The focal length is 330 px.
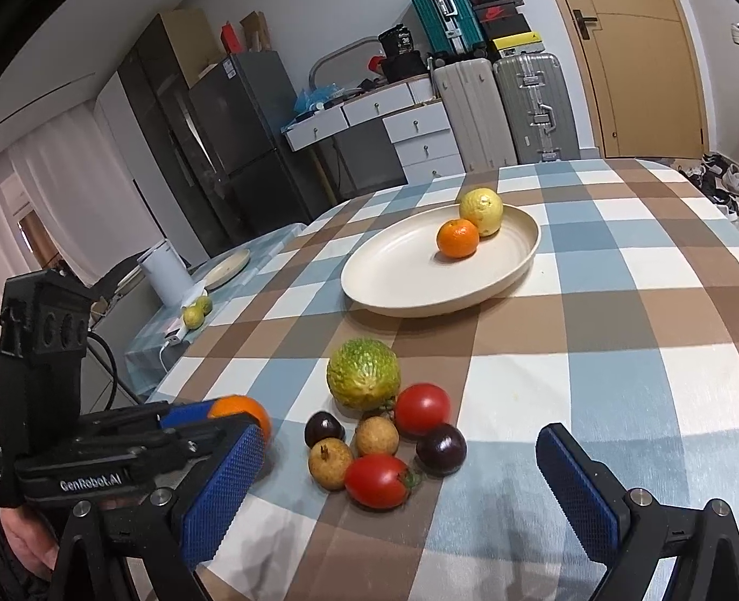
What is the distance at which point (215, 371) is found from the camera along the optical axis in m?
0.342

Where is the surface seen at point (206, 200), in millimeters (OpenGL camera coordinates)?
(-1388, 877, -2487)

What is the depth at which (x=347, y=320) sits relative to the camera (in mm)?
313

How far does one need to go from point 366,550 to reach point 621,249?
0.311 metres

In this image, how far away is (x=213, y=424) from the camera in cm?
14.9

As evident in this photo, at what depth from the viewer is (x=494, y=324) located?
0.754 ft

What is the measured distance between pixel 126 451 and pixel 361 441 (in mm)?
121

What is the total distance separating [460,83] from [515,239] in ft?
5.016

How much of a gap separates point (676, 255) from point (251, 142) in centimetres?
227.6

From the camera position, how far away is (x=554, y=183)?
0.408m

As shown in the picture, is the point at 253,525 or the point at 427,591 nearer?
the point at 427,591

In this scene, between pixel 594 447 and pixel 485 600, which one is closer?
pixel 485 600

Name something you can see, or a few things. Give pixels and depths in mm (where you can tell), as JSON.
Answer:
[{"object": "plate", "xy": [385, 297]}, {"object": "bumpy green fruit", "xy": [364, 375], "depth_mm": 183}]

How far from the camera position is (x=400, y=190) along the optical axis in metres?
0.626

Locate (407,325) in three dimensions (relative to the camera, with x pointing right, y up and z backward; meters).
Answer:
(0.031, -0.020, -0.269)

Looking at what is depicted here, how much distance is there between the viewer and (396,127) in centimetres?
165.0

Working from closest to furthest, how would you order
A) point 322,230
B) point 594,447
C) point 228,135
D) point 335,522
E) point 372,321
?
point 594,447 < point 335,522 < point 372,321 < point 322,230 < point 228,135

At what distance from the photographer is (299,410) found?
9.34 inches
